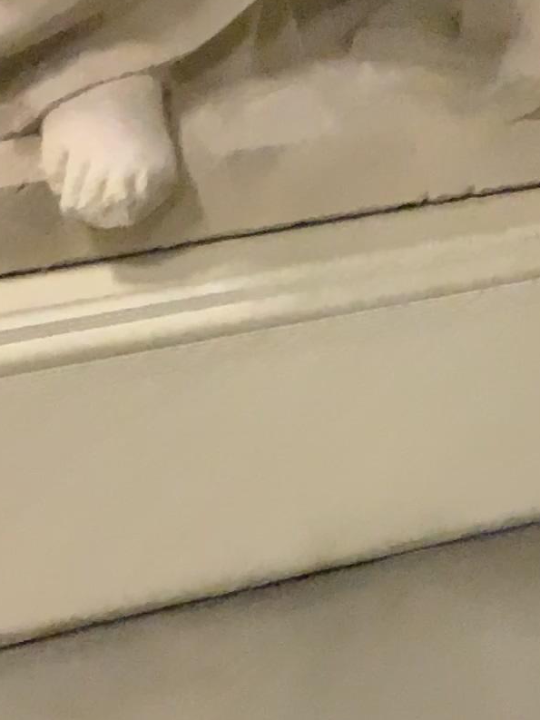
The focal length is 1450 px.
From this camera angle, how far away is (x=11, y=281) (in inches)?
78.5

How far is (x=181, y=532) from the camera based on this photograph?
2.09 metres

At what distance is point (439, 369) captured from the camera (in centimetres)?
210

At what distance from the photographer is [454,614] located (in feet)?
6.78

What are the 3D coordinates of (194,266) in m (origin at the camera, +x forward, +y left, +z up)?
(2.00, 0.10, 0.13)

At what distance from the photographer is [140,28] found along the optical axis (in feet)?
6.20

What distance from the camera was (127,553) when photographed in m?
2.08

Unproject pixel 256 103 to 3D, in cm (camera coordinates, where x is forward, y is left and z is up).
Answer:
(204, 2, 36)

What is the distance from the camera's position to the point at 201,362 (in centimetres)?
199

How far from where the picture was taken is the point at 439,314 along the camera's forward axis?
205 cm

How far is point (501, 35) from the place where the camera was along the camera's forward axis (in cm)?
211
